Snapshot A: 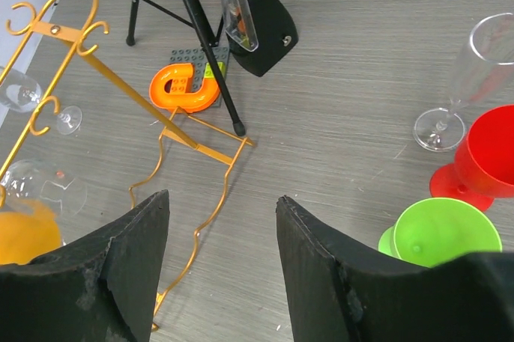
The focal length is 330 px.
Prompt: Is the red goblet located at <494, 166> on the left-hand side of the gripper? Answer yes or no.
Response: No

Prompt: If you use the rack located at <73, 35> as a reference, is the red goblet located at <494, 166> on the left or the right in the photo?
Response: Right

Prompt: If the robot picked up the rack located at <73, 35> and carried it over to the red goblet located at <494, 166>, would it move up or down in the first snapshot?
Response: Down

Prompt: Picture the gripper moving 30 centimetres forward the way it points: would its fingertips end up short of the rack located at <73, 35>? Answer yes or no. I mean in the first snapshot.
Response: No

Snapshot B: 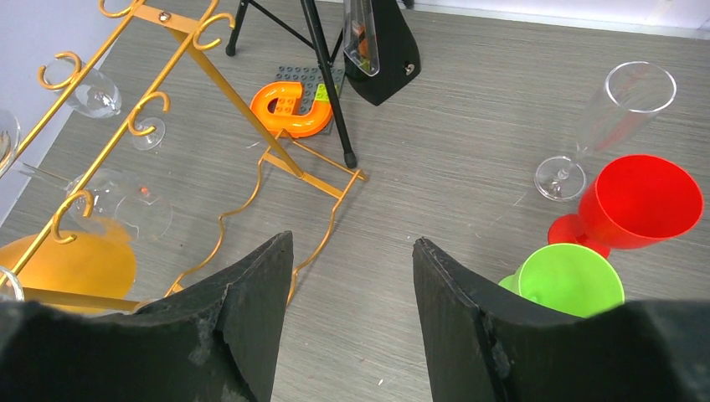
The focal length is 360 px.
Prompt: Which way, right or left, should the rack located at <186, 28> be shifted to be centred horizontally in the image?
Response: Right

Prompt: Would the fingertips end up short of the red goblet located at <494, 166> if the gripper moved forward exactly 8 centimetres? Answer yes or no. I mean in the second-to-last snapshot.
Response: Yes

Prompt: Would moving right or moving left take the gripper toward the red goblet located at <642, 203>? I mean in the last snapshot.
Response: Right

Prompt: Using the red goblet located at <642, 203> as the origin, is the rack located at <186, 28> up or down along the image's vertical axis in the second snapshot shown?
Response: Up

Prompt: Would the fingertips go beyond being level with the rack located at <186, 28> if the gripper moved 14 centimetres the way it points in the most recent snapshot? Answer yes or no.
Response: No

